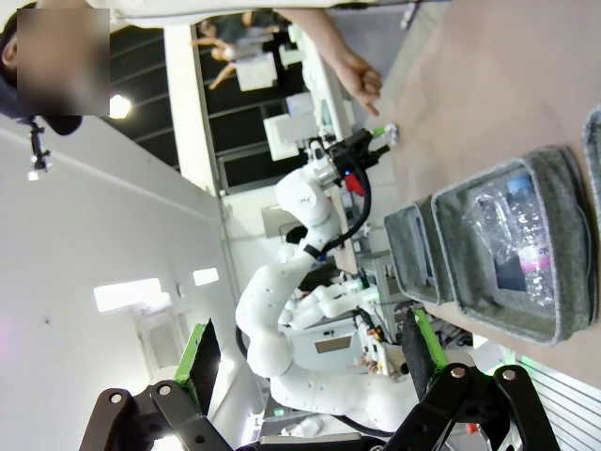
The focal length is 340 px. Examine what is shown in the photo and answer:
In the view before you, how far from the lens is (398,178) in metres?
0.972

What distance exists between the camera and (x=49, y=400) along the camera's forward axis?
129.1 centimetres

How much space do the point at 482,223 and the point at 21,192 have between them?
210.9 cm

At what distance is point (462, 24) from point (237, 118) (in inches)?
233.23

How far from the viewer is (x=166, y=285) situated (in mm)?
3225

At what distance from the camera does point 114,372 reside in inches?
76.97

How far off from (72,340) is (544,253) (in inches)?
85.29

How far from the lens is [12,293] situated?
1280 mm

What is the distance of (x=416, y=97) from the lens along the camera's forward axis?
69.6 cm

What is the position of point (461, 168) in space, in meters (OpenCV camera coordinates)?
(0.312, -0.127, 0.592)

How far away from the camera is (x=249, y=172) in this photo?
6.030 meters

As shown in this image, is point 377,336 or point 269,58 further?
point 269,58

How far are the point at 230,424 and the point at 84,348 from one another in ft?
8.235

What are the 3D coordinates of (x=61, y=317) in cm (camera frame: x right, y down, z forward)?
(-135.7, 46.8, 162.3)

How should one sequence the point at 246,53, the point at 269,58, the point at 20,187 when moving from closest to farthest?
the point at 20,187
the point at 246,53
the point at 269,58

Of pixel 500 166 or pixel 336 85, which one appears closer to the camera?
pixel 500 166

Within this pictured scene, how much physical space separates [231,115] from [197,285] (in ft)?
10.891

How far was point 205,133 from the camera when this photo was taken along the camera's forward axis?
5.621 metres

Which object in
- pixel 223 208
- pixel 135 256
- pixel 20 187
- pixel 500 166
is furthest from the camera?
pixel 223 208

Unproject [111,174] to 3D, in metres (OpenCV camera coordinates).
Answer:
(-1.565, -0.521, 2.590)

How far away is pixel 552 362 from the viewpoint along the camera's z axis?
0.388 metres

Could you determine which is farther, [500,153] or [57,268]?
[57,268]

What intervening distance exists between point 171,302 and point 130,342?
0.941 meters
